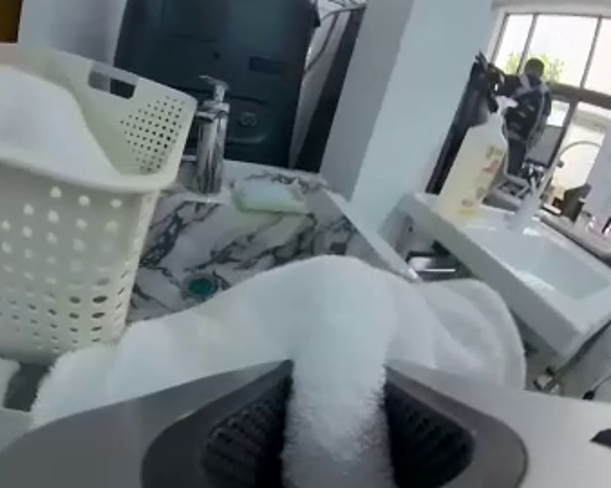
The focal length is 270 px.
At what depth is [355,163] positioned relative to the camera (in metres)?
0.609

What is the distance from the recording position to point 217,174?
440mm

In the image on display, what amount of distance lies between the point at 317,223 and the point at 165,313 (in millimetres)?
288

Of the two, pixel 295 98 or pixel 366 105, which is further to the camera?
pixel 295 98

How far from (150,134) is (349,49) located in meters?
0.789

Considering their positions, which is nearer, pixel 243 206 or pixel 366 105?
pixel 243 206

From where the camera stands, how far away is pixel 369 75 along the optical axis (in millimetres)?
554

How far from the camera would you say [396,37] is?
17.87 inches

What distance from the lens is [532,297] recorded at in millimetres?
348

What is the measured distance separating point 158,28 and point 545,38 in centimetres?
779.7

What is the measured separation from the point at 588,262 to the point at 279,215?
98.9 cm

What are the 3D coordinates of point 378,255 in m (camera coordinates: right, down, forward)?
(0.088, 0.015, 0.321)

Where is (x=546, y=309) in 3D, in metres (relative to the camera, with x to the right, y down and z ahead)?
(0.367, 0.110, 0.323)

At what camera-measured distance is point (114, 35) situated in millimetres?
727

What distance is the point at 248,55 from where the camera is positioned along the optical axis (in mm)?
642

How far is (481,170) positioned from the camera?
53.6 centimetres

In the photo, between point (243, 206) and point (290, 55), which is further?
point (290, 55)

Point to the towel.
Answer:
[342,362]
